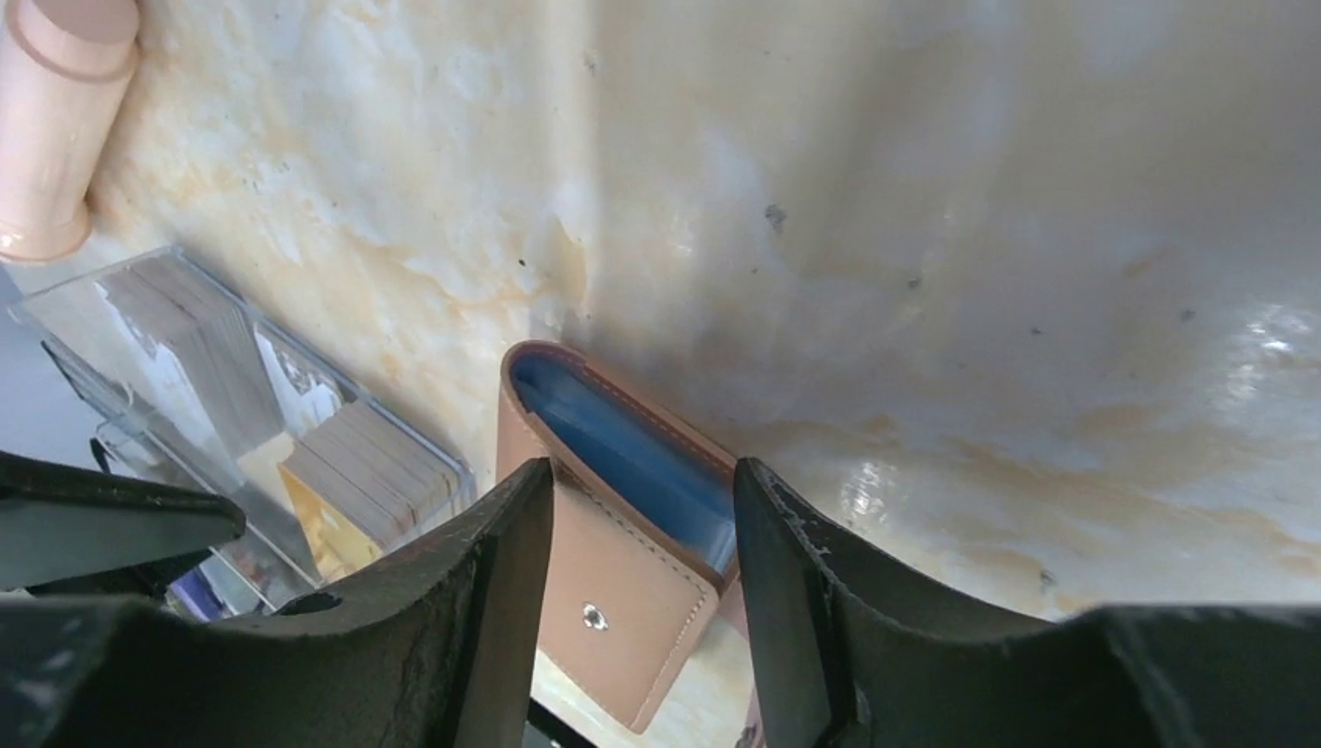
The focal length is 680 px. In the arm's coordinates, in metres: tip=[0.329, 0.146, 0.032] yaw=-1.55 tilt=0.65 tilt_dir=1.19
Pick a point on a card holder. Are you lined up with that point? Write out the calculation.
Card holder: pixel (644, 560)
Going straight down, the gripper lands at: (646, 468)
Offset right in the picture ≈ 0.008 m
Offset up in the picture ≈ -0.014 m
Picture right, in the arm's axes = (cos(yaw), sin(yaw)) = (cos(-1.55), sin(-1.55)) = (0.021, -1.000)
Picture up, in the arm's axes = (-sin(yaw), cos(yaw)) = (1.000, 0.021)
Move = offset right × picture right + offset up × picture up = 0.008 × (0.021, -1.000) + (-0.014) × (1.000, 0.021) = (-0.014, -0.008) m
Goal = tip + move = (0.329, 0.146) + (-0.014, -0.008) = (0.315, 0.138) m
Distance to move = √((-0.014)² + (-0.008)²) = 0.016 m
Lined up (within 0.02 m)? 0.016 < 0.02, so yes
